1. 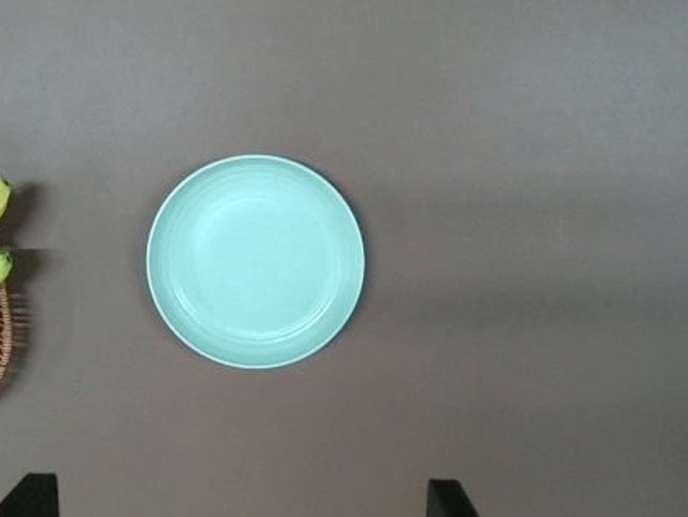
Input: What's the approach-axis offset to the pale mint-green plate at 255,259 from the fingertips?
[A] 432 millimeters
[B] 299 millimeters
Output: A
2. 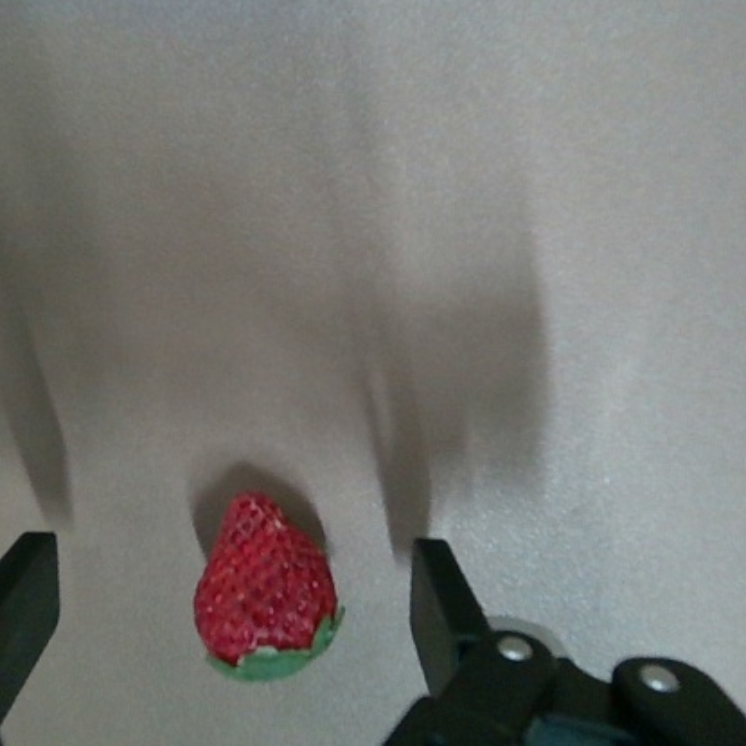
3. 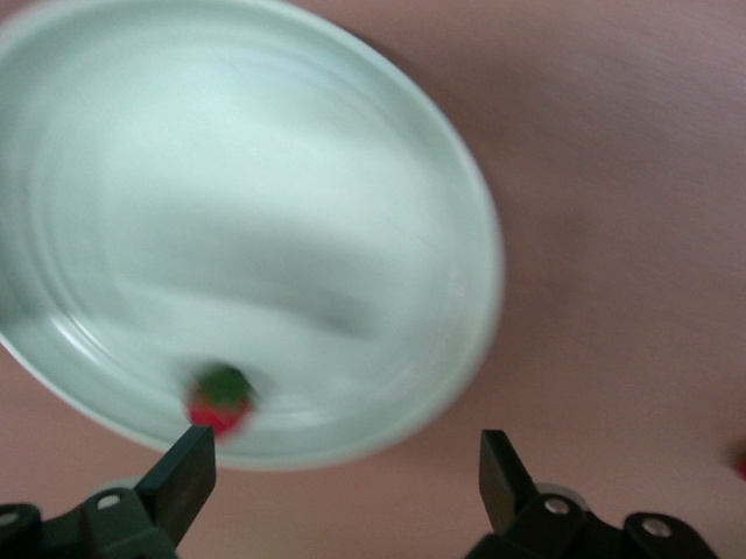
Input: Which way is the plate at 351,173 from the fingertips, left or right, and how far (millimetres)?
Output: 1 millimeter to the right
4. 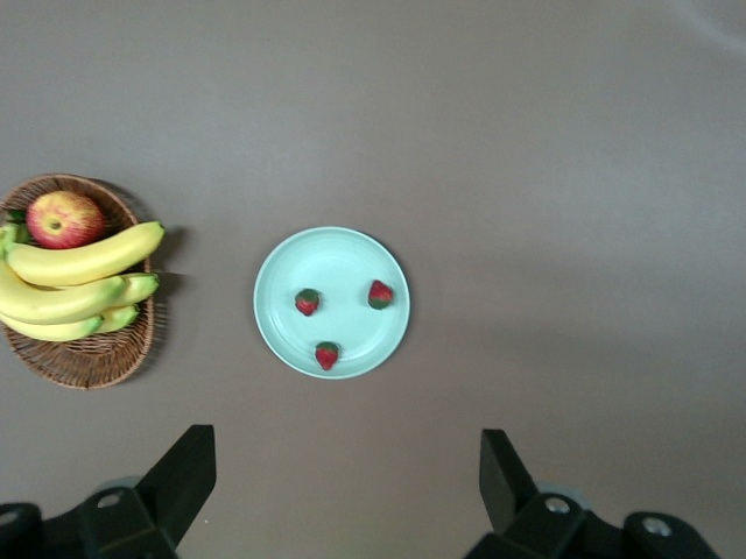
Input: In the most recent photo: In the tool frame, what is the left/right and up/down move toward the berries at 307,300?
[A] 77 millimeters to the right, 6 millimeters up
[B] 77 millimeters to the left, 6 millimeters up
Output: B
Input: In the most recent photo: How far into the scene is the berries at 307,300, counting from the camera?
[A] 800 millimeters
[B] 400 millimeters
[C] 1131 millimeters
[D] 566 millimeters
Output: D
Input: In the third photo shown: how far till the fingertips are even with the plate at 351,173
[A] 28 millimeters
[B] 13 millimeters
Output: B
